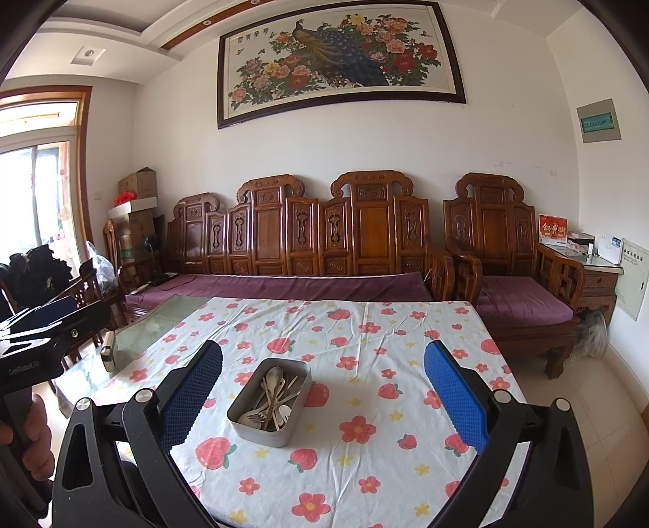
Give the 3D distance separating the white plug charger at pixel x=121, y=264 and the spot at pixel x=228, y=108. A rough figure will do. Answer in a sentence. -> There isn't a white plug charger in this view.
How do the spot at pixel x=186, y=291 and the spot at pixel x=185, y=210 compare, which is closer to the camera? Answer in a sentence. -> The spot at pixel x=186, y=291 is in front.
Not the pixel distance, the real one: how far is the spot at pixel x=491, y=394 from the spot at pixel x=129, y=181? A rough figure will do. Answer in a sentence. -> It's about 2.6 meters.
